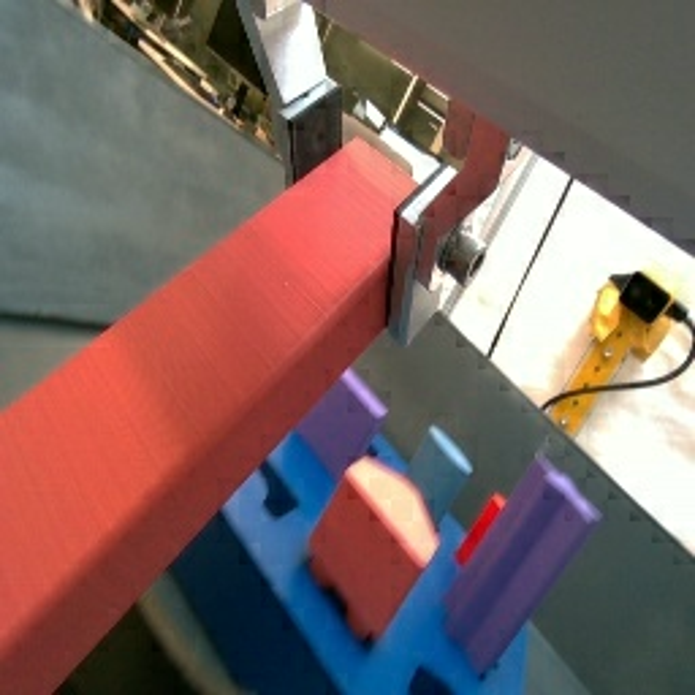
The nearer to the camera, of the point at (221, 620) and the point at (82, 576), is the point at (82, 576).
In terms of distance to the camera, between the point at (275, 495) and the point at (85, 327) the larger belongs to the point at (85, 327).
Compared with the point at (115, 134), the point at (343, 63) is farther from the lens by 409.7cm.
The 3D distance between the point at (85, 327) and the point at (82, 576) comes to 31.0cm.
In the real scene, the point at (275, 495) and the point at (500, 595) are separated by 14.7cm, point to point.
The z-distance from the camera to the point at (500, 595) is 25.4cm.
